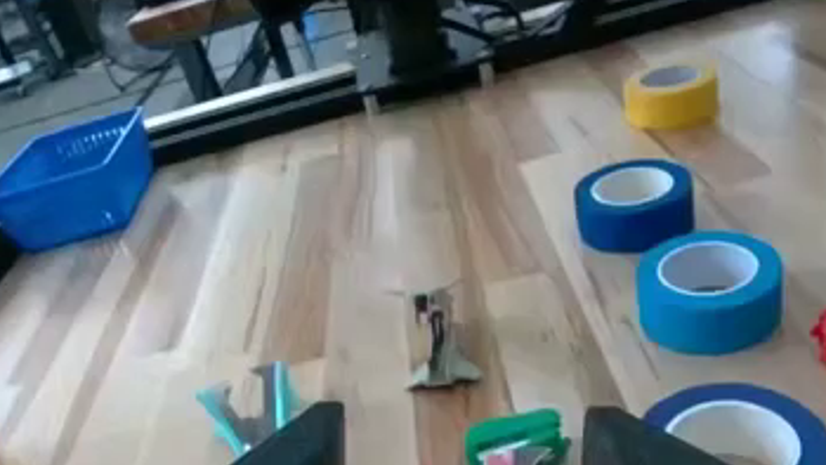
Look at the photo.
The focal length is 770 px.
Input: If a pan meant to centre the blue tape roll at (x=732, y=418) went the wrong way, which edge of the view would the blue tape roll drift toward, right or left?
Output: right
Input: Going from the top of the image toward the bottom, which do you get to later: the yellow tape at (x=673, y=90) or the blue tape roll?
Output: the blue tape roll
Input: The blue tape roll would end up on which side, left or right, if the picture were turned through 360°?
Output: right
